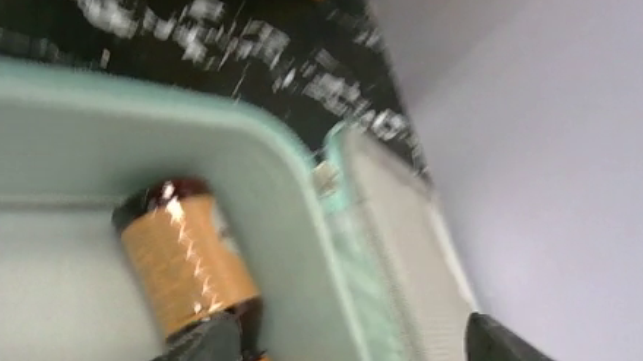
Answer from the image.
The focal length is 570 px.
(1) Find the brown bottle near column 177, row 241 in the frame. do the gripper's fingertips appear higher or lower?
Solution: Lower.
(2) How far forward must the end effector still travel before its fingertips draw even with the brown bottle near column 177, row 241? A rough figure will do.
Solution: 7 cm.
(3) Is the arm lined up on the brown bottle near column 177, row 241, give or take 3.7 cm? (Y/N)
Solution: N.
